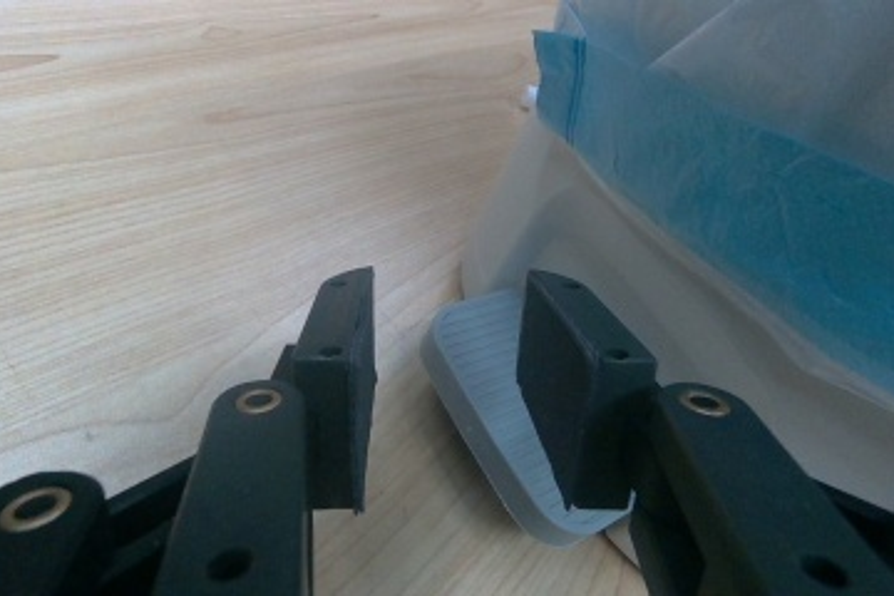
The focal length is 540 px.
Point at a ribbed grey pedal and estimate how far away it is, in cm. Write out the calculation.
Location: (475, 331)
Edges: (459, 304), (571, 542)
Size in the image = √((571 - 459)² + (542 - 304)²) = 263 px
Real size ≈ 6.5 cm
Depth = focal length · real size / size in the image = 540 · 6.5 / 263 = 13.3 cm
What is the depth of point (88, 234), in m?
0.167
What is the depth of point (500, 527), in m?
0.149
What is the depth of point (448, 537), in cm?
14.3
